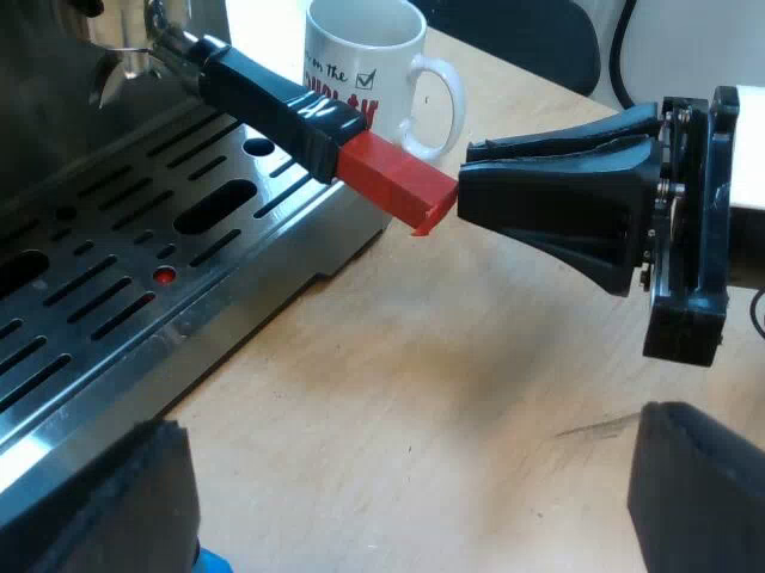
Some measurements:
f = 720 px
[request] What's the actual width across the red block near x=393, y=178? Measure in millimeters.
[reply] approx. 24 millimeters
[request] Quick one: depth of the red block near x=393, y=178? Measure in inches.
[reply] approx. 10.8 inches
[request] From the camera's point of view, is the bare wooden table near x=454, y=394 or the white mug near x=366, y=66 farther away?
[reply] the white mug
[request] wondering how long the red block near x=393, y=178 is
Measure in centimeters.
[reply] approx. 4.8 centimeters
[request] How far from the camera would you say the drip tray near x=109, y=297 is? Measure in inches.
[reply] approx. 13.7 inches
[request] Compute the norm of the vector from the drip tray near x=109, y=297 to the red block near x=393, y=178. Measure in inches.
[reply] approx. 6.3 inches
